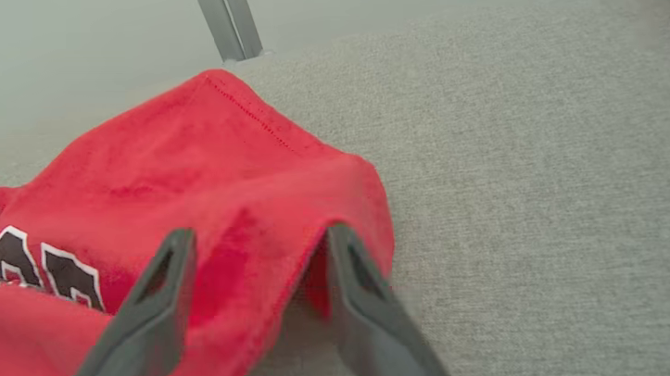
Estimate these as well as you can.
Q1. For this image, determine the depth of point (x=516, y=255).
A1. 20.2cm.

Q2. whether point (x=140, y=335) is farther from the viewer than point (x=514, y=254)
A2. no

Q3. Relative to the camera, is point (x=290, y=71) farther off than point (x=471, y=169)?
A3. yes

Q4. depth from camera for point (x=653, y=159)
A4. 22.6cm, roughly.

Q5. What distance is point (x=497, y=147) from the camera at?
A5. I'd say 25.1cm.

Q6. Roughly how far is point (x=497, y=147) from point (x=290, y=71) in the actual scene?
A6. 18.9cm or so.

Q7. What is the distance between point (x=653, y=159) and point (x=514, y=254), measured point to point?
A7. Roughly 7.9cm.

